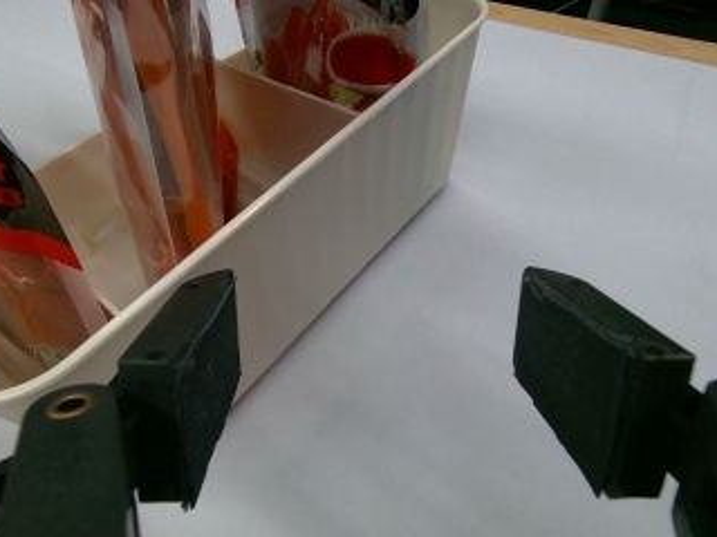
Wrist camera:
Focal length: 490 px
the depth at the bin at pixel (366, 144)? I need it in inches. 6.6
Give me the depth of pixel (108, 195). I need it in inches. 9.6
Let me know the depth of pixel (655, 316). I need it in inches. 8.5
